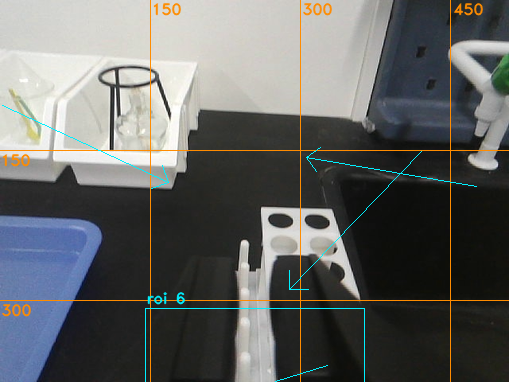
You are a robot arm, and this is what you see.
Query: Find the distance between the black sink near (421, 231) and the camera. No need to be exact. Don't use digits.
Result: Sixty-four centimetres.
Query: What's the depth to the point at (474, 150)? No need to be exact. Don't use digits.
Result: Sixty-seven centimetres.
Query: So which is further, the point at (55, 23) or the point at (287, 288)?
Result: The point at (55, 23).
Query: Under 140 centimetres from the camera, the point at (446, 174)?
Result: Yes.
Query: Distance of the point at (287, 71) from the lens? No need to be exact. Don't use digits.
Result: Seventy-two centimetres.
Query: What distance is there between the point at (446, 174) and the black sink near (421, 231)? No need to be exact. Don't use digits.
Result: Ten centimetres.
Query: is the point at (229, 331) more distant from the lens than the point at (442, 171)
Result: No.
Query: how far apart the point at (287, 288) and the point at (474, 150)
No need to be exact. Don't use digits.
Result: Sixty-eight centimetres.
